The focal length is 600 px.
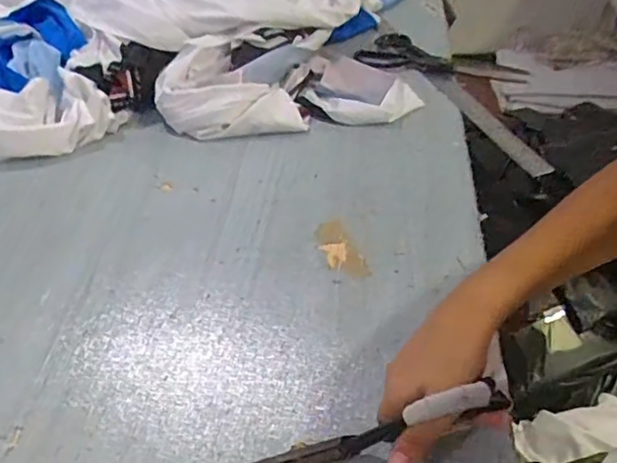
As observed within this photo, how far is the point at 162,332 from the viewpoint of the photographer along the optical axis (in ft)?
1.79

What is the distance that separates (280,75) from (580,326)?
2.269ft

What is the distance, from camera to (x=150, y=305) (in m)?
0.57

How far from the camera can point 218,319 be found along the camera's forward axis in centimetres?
54.7

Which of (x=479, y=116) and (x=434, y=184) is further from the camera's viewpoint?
(x=479, y=116)

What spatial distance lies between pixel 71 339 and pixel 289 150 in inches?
12.91

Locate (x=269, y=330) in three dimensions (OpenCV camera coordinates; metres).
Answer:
(-0.034, 0.088, 0.530)

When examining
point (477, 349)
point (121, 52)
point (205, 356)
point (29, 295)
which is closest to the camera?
point (477, 349)

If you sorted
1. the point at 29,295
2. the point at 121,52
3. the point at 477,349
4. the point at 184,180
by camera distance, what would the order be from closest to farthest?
the point at 477,349, the point at 29,295, the point at 184,180, the point at 121,52

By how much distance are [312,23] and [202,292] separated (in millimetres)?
466

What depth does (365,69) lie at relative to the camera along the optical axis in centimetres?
84.9

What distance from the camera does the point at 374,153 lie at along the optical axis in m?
0.71

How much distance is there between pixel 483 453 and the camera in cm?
43.2

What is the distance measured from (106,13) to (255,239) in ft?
1.52

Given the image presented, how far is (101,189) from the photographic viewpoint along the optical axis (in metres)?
0.71

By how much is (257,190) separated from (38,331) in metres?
0.27

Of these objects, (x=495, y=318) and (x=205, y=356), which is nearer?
(x=495, y=318)

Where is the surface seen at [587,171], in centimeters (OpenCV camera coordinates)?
(50.7, -10.9, 106.2)

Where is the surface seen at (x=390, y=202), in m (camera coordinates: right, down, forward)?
(0.089, -0.031, 0.642)

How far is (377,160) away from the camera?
697 mm

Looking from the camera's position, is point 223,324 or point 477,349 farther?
point 223,324

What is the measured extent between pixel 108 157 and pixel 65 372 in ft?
1.03

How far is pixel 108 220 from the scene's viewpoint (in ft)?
2.19
